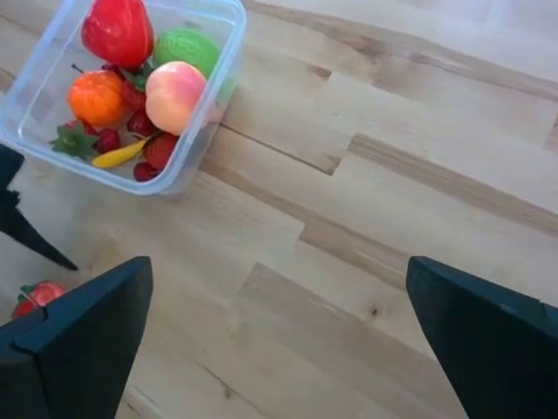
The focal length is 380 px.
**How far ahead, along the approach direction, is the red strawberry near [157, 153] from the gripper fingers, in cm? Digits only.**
20.5

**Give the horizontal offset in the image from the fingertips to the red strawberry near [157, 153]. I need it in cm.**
left by 8.9

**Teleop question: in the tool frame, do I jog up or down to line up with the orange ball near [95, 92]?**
up

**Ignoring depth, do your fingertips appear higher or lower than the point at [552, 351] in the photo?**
Higher.

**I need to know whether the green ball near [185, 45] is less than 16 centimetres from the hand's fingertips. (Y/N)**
N.

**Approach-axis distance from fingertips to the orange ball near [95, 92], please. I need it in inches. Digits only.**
9.4

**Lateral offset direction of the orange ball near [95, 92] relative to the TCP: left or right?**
left

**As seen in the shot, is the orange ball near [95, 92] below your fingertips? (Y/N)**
N.

